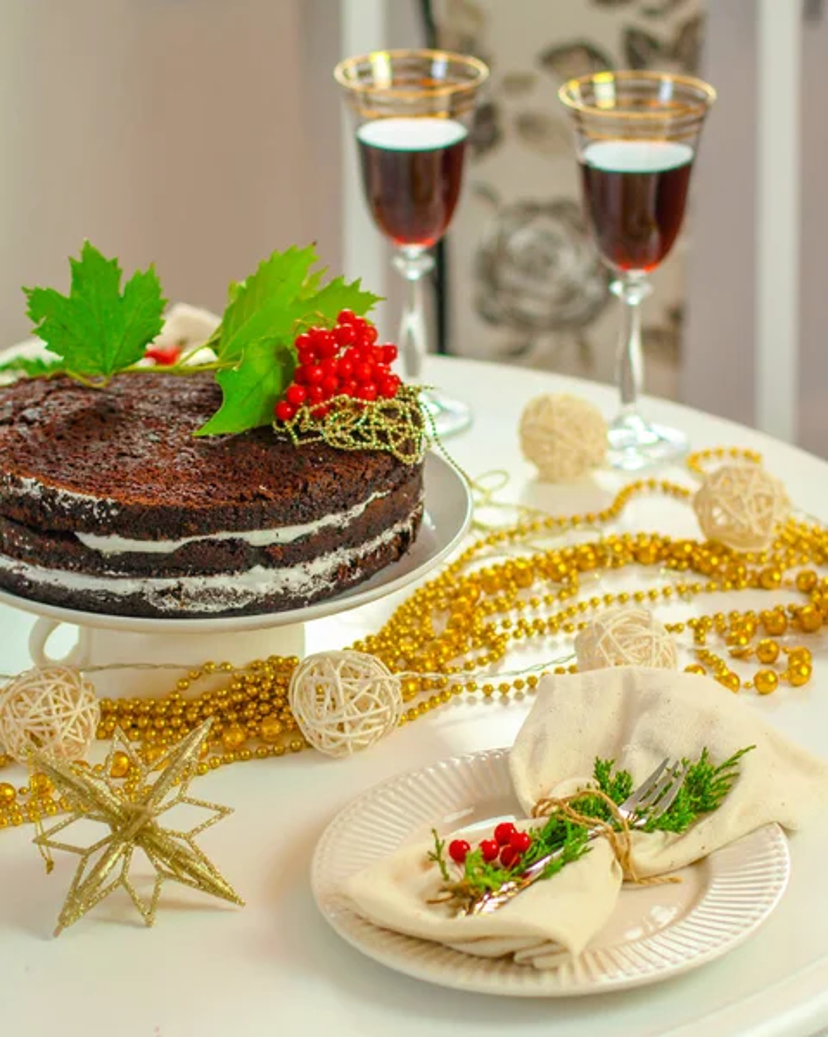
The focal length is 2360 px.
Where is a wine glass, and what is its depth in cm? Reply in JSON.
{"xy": [635, 213], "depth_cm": 140.7}
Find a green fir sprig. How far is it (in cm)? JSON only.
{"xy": [578, 835], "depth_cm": 98.0}
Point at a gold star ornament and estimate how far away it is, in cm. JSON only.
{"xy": [132, 827], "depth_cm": 99.5}
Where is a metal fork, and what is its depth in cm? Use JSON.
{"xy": [628, 809], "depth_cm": 103.1}
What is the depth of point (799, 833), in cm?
104.0
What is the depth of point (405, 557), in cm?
118.6
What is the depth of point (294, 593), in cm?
112.8
